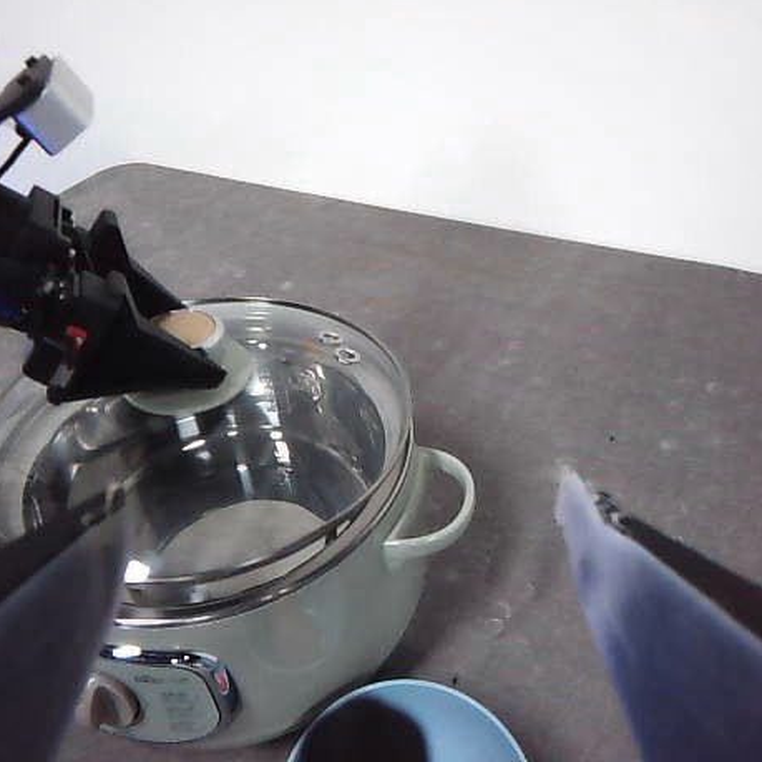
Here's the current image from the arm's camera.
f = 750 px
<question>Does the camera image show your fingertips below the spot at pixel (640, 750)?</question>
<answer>No.</answer>
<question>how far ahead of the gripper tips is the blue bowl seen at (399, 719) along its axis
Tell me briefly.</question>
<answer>Something like 0.179 meters.</answer>
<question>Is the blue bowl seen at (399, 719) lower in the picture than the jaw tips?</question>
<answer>Yes.</answer>
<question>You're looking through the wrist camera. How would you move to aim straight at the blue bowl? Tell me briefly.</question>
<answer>Move 0.025 meters to the right and 0.241 meters down.</answer>
